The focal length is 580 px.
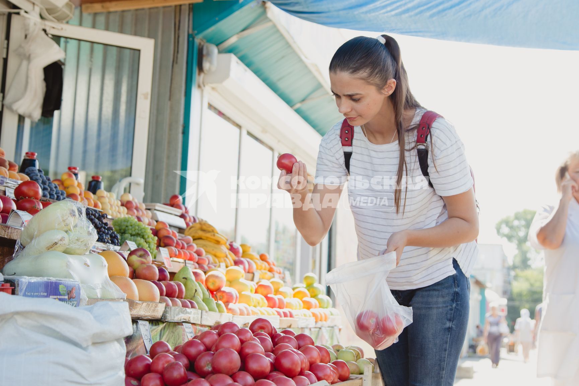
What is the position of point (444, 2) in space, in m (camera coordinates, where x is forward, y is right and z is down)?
(3.95, 1.05, -1.29)

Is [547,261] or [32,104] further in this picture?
[32,104]

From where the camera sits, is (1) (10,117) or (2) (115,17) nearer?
(1) (10,117)

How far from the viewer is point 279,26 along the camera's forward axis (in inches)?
271

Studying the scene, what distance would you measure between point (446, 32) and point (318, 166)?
239 cm

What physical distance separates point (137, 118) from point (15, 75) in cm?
117

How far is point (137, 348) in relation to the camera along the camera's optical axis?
246 centimetres

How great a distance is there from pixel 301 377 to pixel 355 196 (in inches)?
27.4

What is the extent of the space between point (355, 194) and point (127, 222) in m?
2.15

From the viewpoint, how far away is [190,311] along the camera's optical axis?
119 inches

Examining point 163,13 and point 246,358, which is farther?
point 163,13

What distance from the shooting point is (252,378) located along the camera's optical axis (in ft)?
6.70

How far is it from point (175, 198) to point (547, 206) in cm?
335

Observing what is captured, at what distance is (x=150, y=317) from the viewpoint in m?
2.67

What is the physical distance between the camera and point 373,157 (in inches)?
84.2

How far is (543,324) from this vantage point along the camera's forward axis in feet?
11.5

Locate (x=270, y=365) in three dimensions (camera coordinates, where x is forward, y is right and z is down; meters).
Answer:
(2.14, -0.07, 0.63)

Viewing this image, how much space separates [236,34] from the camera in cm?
657

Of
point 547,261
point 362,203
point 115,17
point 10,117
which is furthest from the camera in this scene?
point 115,17

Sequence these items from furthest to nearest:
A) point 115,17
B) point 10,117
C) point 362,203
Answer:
point 115,17 → point 10,117 → point 362,203

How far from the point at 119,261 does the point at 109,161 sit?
9.63ft

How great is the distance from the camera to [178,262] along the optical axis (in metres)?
4.01

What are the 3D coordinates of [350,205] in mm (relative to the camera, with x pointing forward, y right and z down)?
(2205, 229, 46)
